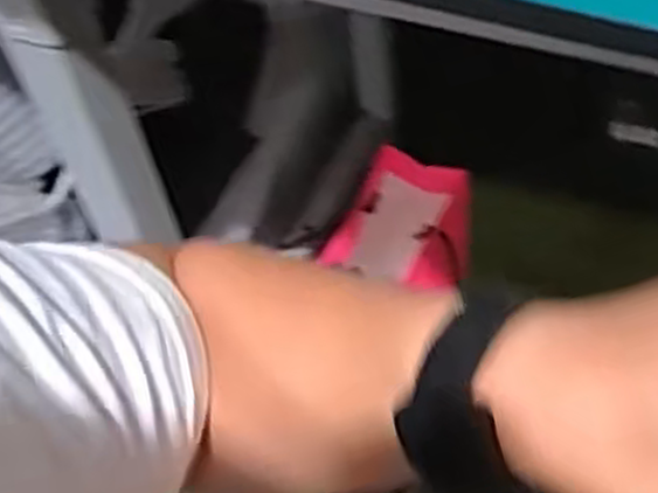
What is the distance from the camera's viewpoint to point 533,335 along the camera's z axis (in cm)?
25.5

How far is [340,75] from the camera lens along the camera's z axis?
3.897 ft

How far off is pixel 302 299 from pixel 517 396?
3.77 inches

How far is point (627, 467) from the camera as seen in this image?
225 millimetres

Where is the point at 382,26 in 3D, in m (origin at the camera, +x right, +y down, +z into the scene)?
(0.071, -0.273, 1.113)

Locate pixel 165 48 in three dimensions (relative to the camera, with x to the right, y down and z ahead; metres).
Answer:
(-0.148, -0.197, 0.942)

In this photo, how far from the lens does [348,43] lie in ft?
3.760

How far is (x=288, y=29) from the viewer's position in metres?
1.134

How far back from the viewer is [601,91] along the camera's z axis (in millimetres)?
1109

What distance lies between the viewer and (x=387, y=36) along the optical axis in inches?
44.38

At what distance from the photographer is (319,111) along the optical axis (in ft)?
4.038

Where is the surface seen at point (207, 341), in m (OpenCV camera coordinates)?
(-0.035, 0.030, 0.321)

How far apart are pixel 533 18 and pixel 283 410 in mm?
173

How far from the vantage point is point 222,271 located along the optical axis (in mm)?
342
